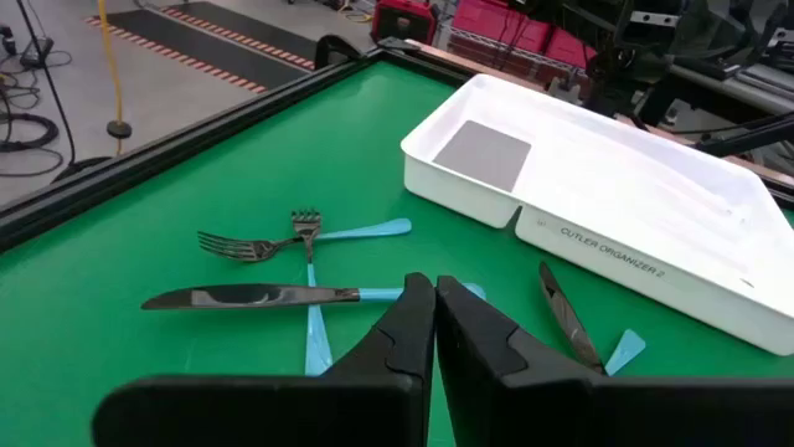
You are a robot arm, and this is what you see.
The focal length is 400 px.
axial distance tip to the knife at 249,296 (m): 0.125
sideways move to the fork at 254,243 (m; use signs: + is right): -0.121
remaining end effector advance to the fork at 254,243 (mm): 183
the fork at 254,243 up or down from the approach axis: down
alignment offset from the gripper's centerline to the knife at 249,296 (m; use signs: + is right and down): [-0.105, 0.072]
